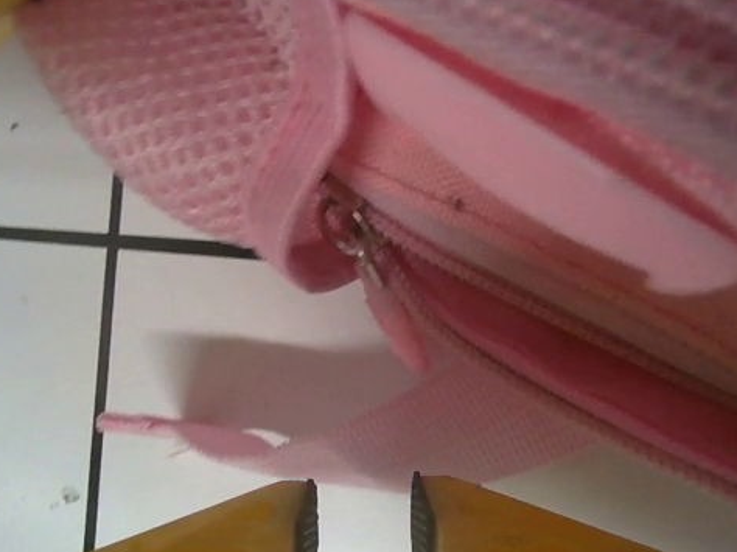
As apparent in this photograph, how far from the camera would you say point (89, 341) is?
163 mm

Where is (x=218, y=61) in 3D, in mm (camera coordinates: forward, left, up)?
(82, 20, 29)

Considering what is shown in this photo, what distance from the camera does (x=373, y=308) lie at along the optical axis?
128mm

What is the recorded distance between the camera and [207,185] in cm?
8.5

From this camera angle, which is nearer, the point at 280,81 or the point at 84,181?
the point at 280,81

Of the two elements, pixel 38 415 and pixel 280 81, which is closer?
pixel 280 81

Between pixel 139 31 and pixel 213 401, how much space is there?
9.1 cm

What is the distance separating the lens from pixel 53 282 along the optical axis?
0.168 metres

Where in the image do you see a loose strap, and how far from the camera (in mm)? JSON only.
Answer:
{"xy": [321, 448], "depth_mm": 135}

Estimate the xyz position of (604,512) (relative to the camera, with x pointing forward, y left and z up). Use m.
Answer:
(0.114, -0.044, -0.044)

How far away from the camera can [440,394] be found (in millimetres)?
125

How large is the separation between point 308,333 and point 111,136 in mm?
67

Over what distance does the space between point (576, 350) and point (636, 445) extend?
0.064 ft

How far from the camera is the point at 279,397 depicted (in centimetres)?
14.0

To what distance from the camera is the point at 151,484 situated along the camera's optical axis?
0.501 ft

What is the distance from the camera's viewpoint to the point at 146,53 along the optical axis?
0.267 ft

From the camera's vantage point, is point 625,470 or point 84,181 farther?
point 84,181

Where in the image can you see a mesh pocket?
(174, 76)

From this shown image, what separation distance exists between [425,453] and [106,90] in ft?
0.294
